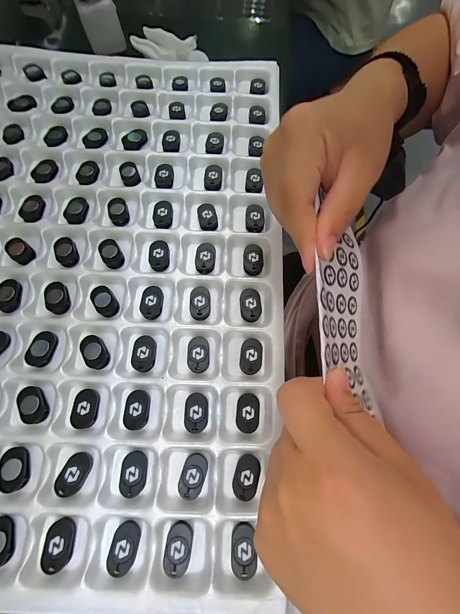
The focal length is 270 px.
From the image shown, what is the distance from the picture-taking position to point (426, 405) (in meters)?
0.175

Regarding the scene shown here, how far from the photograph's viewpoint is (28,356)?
8.44 inches

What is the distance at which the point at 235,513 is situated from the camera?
18.8cm

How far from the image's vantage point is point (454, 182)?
0.676ft

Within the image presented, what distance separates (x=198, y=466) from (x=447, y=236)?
24.6 centimetres

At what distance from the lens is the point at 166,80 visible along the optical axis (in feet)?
1.027

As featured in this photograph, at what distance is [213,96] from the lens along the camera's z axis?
29.6cm

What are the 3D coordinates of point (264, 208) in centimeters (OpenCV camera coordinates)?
(3.4, -9.6, 26.1)

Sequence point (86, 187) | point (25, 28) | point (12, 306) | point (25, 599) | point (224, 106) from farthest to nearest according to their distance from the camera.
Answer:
point (25, 28) → point (224, 106) → point (86, 187) → point (12, 306) → point (25, 599)

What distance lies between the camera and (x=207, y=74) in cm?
31.2

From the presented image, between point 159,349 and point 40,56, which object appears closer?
point 159,349

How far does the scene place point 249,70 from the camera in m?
0.312

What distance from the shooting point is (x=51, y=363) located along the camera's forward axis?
22.0 cm

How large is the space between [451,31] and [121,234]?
1.083 ft

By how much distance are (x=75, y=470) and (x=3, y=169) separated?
0.288m

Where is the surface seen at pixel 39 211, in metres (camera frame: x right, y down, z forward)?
(-0.183, -0.091, 0.256)

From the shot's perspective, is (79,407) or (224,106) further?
(224,106)

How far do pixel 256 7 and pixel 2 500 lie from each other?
70.9 centimetres

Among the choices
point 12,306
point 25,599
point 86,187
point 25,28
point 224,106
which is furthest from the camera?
point 25,28

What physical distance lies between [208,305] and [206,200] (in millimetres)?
107

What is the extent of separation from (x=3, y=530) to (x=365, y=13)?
1.028 metres

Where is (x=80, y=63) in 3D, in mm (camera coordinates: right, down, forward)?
(-169, -276, 303)

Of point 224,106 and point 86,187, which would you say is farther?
point 224,106
